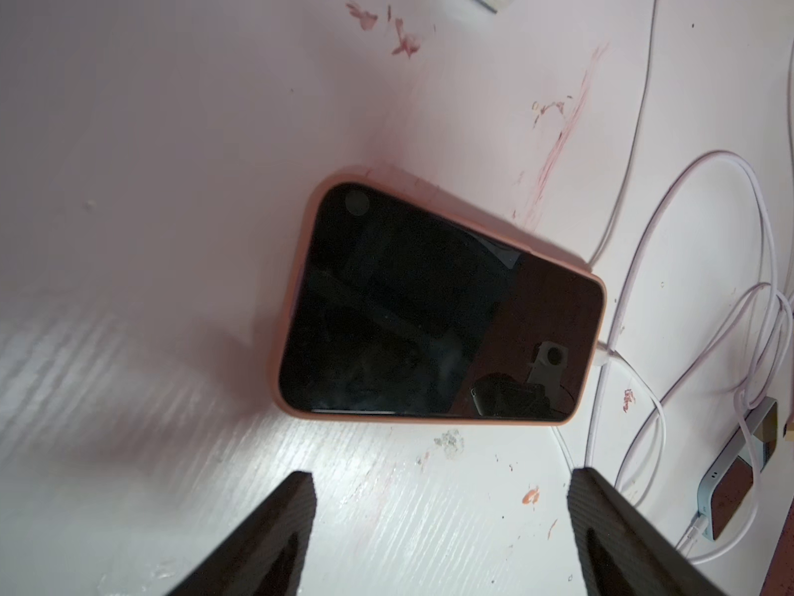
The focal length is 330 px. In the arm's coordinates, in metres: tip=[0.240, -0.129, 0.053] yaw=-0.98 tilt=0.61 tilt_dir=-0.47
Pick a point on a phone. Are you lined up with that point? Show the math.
Phone: pixel (433, 310)
Going straight down, the gripper lands at: (391, 421)
Gap right in the image: about 0.018 m
Gap up in the image: about 0.038 m
Image right, in the arm's axes = (cos(yaw), sin(yaw)) = (cos(-0.98), sin(-0.98)) = (0.557, -0.830)
Image up, in the arm's axes = (-sin(yaw), cos(yaw)) = (0.830, 0.557)
Move = gap right * image right + gap up * image up = 0.018 * (0.557, -0.830) + 0.038 * (0.830, 0.557) = (0.042, 0.006) m
New position = tip + move = (0.240, -0.129) + (0.042, 0.006) = (0.282, -0.123) m
Distance to move = sqrt(0.042^2 + 0.006^2) = 0.042 m
Lined up (within 0.02 m)? 0.042 >= 0.02, so no
